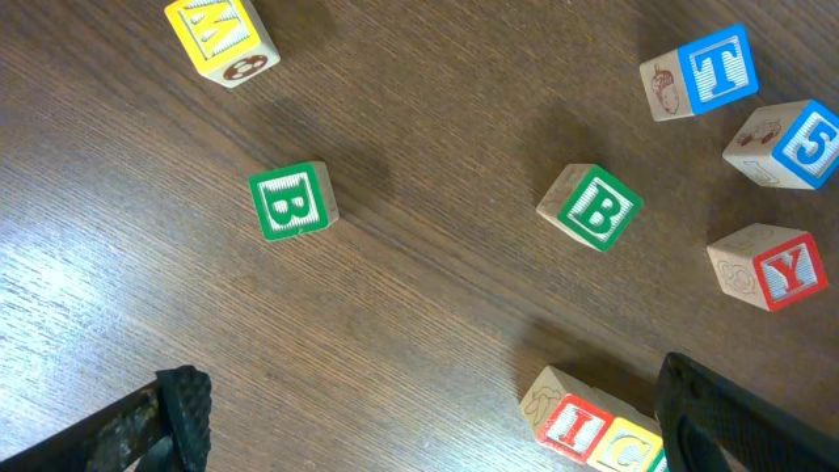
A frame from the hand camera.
**how far left or right do the fingers have to go to be in line with the yellow block seen at (627, 447)
Use centimeters.**
Right: 10.5 cm

**Say whether the arm needs to shift left or right to align with the wooden cube seen at (764, 257).**
Right

**In gripper-forward terms, how far away is the yellow block seen at (627, 447) from the tips? Use centimeters.**
7.4 cm

